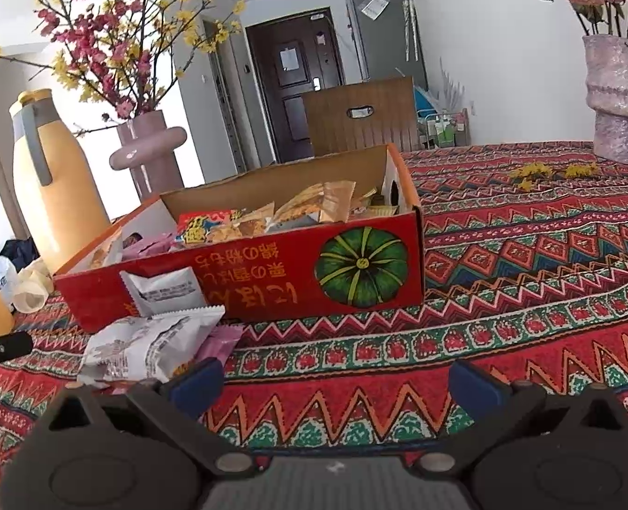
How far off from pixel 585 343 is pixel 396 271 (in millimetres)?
128

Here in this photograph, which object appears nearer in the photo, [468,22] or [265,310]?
[265,310]

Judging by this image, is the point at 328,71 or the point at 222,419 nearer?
the point at 222,419

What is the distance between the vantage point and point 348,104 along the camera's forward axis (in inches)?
44.39

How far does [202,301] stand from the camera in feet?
0.711

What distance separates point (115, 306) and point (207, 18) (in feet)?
12.955

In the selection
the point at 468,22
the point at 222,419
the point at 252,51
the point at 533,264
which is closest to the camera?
the point at 222,419

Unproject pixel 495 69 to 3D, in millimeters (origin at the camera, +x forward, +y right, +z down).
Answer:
(1197, 767, -831)

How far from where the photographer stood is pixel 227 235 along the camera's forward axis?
273 millimetres

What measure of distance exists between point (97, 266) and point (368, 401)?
29.5cm

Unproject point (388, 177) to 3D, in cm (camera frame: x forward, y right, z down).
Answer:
(37.0, 8.1, -8.7)

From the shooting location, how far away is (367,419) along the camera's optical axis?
0.153m

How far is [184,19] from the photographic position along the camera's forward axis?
18.39 inches

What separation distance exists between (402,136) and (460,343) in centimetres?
106.8

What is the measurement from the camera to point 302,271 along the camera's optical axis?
0.217 meters

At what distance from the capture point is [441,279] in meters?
0.245

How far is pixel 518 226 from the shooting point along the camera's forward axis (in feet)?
0.946

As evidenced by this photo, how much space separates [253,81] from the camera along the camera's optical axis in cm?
403.3

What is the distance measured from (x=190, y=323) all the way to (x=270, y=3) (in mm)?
4823

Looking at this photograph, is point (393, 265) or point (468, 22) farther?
point (468, 22)

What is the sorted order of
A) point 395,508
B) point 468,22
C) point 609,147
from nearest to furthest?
1. point 395,508
2. point 609,147
3. point 468,22

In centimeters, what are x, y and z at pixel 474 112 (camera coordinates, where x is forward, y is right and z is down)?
(161.8, 85.4, -79.0)

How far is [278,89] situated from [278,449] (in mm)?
4780
